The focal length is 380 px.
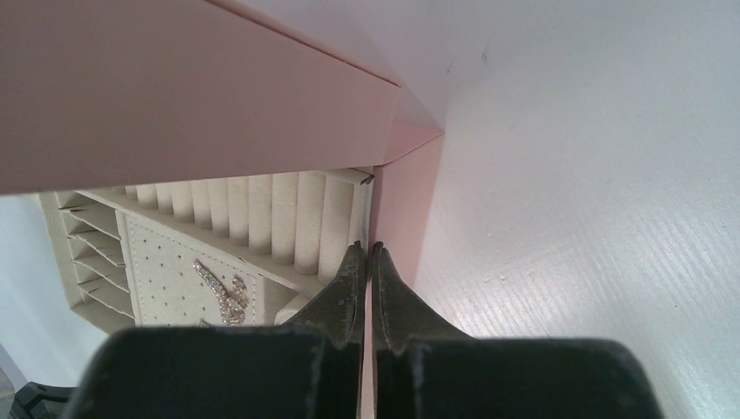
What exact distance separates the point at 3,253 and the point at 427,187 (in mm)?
642

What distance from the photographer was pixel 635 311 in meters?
0.18

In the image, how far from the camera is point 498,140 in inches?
7.28

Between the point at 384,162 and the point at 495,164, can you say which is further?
the point at 495,164

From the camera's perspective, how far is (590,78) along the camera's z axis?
16.0 cm

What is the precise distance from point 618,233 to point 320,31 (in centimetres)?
18.4

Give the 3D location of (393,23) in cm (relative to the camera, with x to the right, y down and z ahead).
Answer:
(1.0, -9.4, 18.9)

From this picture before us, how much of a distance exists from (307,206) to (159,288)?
0.14 metres

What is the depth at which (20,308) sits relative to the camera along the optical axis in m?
0.57

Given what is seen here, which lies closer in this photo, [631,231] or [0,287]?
[631,231]

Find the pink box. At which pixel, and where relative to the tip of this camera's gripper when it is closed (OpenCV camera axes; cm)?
(403, 201), offset (1.6, -2.1, 2.7)

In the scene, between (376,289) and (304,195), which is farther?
(304,195)

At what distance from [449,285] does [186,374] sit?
0.20 m

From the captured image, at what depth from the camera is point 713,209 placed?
15.6 cm

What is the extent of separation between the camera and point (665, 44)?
14.6 cm

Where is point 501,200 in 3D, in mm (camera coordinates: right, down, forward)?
(66, -5, 194)

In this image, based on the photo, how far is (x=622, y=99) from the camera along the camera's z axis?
0.515ft

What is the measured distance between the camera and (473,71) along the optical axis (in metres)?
0.18
